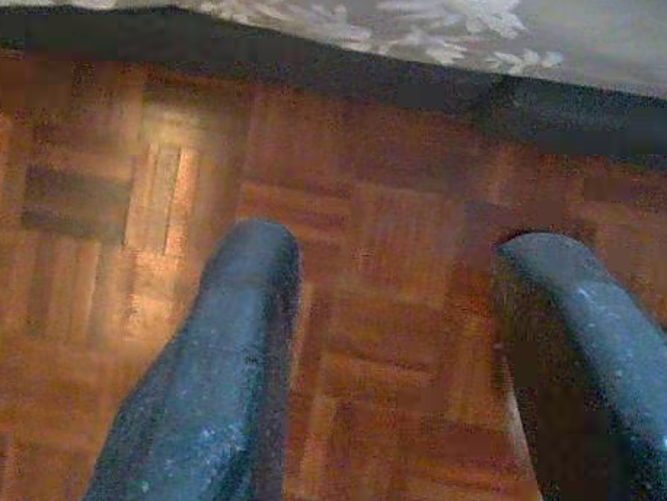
[INFO] d(the spot at pixel (316, 322), the floor located at (176, 210)) (millimeters): 219
[INFO] d(the spot at pixel (405, 375), the spot at pixel (53, 158)) (millimeters): 518
[INFO] d(the spot at pixel (356, 421), the spot at pixel (401, 241)) (millimeters): 228
